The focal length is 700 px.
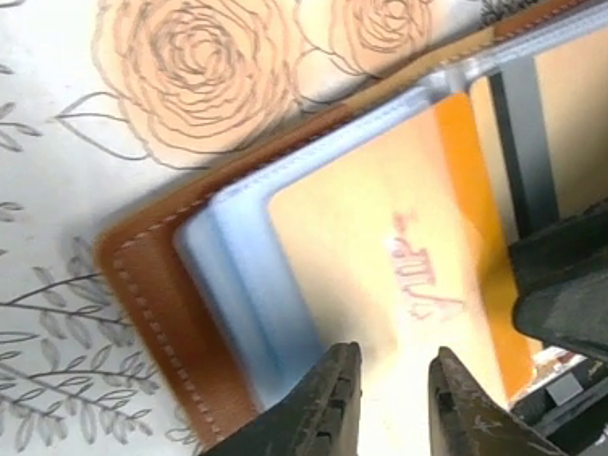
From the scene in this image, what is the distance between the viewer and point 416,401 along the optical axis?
0.17 meters

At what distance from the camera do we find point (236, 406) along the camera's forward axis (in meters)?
0.15

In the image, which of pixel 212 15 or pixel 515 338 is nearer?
pixel 212 15

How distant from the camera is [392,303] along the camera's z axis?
156 mm

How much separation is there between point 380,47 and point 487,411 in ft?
0.28

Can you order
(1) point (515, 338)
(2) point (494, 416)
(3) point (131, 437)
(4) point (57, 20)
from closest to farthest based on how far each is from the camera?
(2) point (494, 416)
(4) point (57, 20)
(3) point (131, 437)
(1) point (515, 338)

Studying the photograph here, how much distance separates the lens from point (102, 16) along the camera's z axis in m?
0.12

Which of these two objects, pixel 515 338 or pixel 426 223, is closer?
pixel 426 223

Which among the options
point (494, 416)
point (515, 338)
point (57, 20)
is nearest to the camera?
point (494, 416)

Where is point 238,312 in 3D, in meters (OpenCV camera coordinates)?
(-0.012, 0.017, 0.138)

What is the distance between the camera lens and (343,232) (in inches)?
5.70

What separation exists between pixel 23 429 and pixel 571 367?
0.18 metres

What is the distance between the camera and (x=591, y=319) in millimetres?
155

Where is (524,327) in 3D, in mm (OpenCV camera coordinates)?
(52, 23, 158)

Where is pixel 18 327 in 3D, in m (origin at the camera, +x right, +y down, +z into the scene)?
(-0.049, 0.017, 0.126)

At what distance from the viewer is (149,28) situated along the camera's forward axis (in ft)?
0.42

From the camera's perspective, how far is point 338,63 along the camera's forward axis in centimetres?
14.8

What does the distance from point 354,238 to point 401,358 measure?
3.4cm

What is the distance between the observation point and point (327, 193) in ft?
0.46

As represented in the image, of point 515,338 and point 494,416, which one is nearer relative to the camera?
point 494,416

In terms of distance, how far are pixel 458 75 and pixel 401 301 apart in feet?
0.17

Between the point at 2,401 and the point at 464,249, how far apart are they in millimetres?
101

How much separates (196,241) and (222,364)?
0.03 metres
